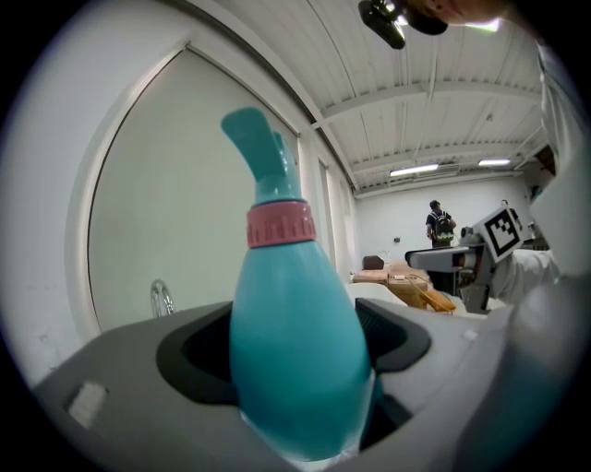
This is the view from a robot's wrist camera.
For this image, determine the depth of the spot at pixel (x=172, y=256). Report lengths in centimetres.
44.9 cm.
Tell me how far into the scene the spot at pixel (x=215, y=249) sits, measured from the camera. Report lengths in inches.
24.7 in.
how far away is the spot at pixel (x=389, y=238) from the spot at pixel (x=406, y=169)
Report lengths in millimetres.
1885 mm.
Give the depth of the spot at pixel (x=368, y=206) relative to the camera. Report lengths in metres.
3.747 m.
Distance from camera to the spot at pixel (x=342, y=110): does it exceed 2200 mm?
No.
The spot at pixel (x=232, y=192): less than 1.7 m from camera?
Yes.
